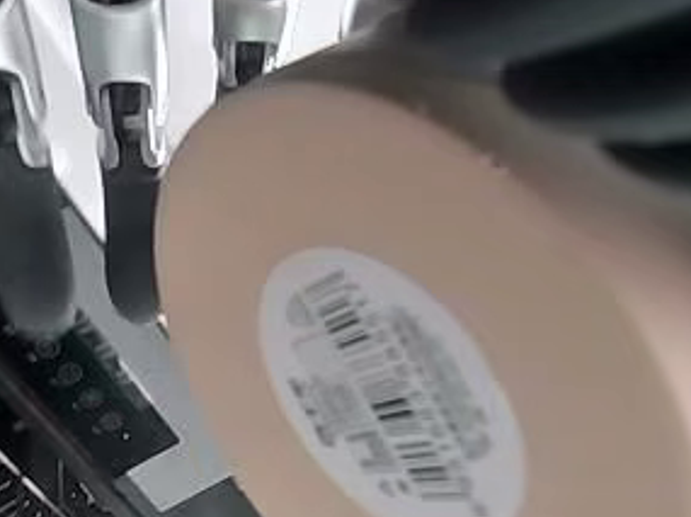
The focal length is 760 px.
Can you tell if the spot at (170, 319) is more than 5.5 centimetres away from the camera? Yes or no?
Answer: yes
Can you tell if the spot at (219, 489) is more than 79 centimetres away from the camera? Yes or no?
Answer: no
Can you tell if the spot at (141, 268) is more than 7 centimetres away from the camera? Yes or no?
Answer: yes
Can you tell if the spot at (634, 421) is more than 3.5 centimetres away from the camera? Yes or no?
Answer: yes
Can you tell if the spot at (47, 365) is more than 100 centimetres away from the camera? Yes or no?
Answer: no
